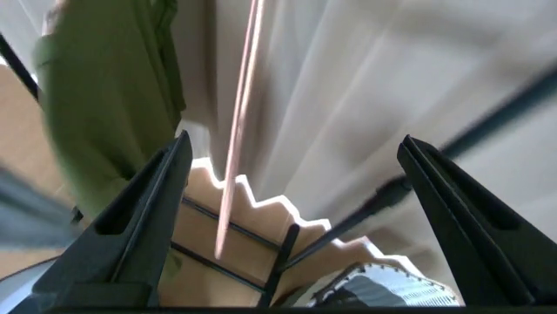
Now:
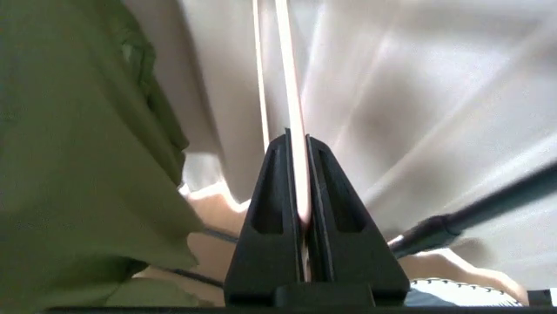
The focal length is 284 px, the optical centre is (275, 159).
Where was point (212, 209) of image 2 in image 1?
[193, 181]
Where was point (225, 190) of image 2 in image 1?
[209, 166]
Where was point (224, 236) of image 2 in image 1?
[200, 209]
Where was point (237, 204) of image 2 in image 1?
[217, 181]
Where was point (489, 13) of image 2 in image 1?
[463, 21]
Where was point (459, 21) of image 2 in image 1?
[440, 23]
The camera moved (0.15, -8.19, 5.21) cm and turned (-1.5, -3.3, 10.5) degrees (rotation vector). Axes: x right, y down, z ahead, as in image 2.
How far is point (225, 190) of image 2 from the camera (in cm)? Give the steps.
In image 1: (209, 166)
Lens distortion: small
With the camera's turn undone = (209, 166) rotated by (1.5, 3.3, -10.5) degrees = (228, 169)
Shift in y = 169 − 190 = -21 px
Pixels from centre = 169 − 159 = 10 px
Depth = (focal length × move down − pixels from centre × move ahead) / shift = (284 × (-8.19) − 10 × 5.21) / (-21) = (-2325.96 − 52.1) / (-21) = -2378.06 / (-21) = 113.2 cm
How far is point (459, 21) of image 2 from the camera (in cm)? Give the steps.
In image 1: (440, 23)
Lens distortion: small
With the camera's turn undone = (440, 23) rotated by (1.5, 3.3, -10.5) degrees = (435, -22)
Shift in y = -22 − 21 = -43 px
Pixels from centre = -22 − 159 = -181 px
Depth = (focal length × move down − pixels from centre × move ahead) / shift = (284 × (-8.19) − (-181) × 5.21) / (-43) = (-2325.96 − (-943.01)) / (-43) = -1382.95 / (-43) = 32.2 cm
